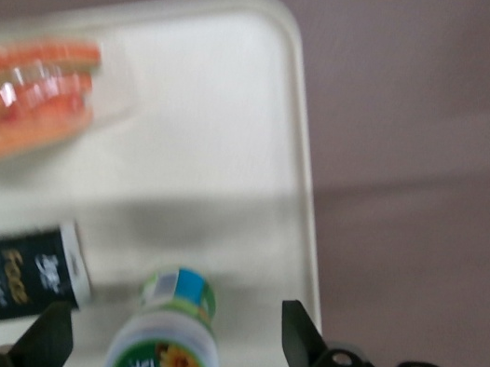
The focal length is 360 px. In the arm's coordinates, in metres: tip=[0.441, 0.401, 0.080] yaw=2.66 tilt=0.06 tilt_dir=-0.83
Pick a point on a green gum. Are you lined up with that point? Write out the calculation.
Green gum: pixel (164, 365)
Spot straight below the gripper: (195, 248)
Gap right in the picture: about -0.008 m
Gap up in the picture: about -0.027 m
Picture right, in the arm's axes = (cos(yaw), sin(yaw)) = (cos(2.66), sin(2.66)) = (-0.886, 0.463)
Picture up, in the arm's axes = (-sin(yaw), cos(yaw)) = (-0.463, -0.886)
Move = gap right * picture right + gap up * picture up = -0.008 * (-0.886, 0.463) + (-0.027) * (-0.463, -0.886) = (0.020, 0.020) m
Target = tip + move = (0.441, 0.401) + (0.020, 0.020) = (0.461, 0.421) m
Distance to move = sqrt(0.020^2 + 0.020^2) = 0.028 m
Lined up (within 0.02 m)? 0.028 >= 0.02, so no
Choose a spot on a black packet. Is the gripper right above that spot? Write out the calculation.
Black packet: pixel (17, 271)
Spot straight below the gripper: (195, 248)
Gap right in the picture: about -0.105 m
Gap up in the picture: about -0.005 m
Picture right, in the arm's axes = (cos(yaw), sin(yaw)) = (cos(2.66), sin(2.66)) = (-0.886, 0.463)
Picture up, in the arm's axes = (-sin(yaw), cos(yaw)) = (-0.463, -0.886)
Move = gap right * picture right + gap up * picture up = -0.105 * (-0.886, 0.463) + (-0.005) * (-0.463, -0.886) = (0.095, -0.044) m
Target = tip + move = (0.441, 0.401) + (0.095, -0.044) = (0.536, 0.357) m
Distance to move = sqrt(0.095^2 + (-0.044)^2) = 0.105 m
Lined up (within 0.02 m)? 0.105 >= 0.02, so no
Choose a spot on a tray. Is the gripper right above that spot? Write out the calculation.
Tray: pixel (253, 126)
Spot straight below the gripper: (195, 248)
Gap right in the picture: about 0.039 m
Gap up in the picture: about 0.079 m
Picture right, in the arm's axes = (cos(yaw), sin(yaw)) = (cos(2.66), sin(2.66)) = (-0.886, 0.463)
Picture up, in the arm's axes = (-sin(yaw), cos(yaw)) = (-0.463, -0.886)
Move = gap right * picture right + gap up * picture up = 0.039 * (-0.886, 0.463) + 0.079 * (-0.463, -0.886) = (-0.071, -0.052) m
Target = tip + move = (0.441, 0.401) + (-0.071, -0.052) = (0.370, 0.349) m
Distance to move = sqrt((-0.071)^2 + (-0.052)^2) = 0.088 m
Lined up (within 0.02 m)? 0.088 >= 0.02, so no
